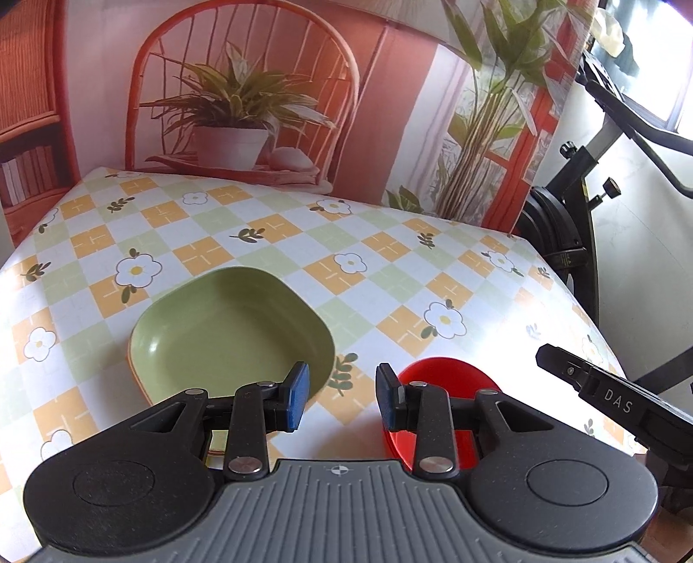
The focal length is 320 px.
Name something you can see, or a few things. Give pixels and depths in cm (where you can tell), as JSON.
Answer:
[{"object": "red bowl", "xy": [438, 381]}, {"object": "green plate", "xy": [230, 334], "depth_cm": 28.4}]

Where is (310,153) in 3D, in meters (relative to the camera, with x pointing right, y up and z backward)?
(-0.057, 0.269, -0.582)

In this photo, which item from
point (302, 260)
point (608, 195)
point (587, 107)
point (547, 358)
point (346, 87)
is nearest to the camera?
point (547, 358)

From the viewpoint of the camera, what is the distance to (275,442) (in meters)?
0.229

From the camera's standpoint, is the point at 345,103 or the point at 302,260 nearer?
the point at 302,260

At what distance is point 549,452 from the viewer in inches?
2.18

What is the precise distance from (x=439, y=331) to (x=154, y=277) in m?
0.325

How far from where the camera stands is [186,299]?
0.262 meters

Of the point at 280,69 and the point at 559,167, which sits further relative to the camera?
the point at 559,167

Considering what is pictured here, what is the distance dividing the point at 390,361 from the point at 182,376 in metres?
0.195

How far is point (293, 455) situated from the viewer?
225 millimetres

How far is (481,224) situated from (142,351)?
780 millimetres

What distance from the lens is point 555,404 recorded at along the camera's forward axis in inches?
12.49

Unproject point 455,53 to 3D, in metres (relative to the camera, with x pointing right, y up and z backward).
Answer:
(0.216, 0.448, -0.454)

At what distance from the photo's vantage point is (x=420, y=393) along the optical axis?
3.89 inches

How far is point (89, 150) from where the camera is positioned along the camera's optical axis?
1.403 ft

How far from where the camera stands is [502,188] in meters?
0.691

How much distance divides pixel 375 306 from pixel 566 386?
0.932ft
